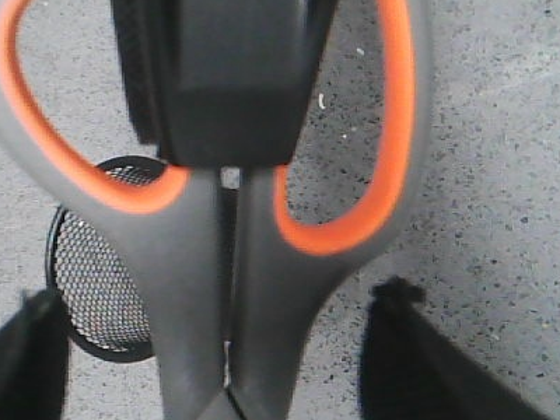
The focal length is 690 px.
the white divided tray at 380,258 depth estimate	not in frame
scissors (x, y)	217,259
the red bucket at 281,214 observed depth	not in this picture
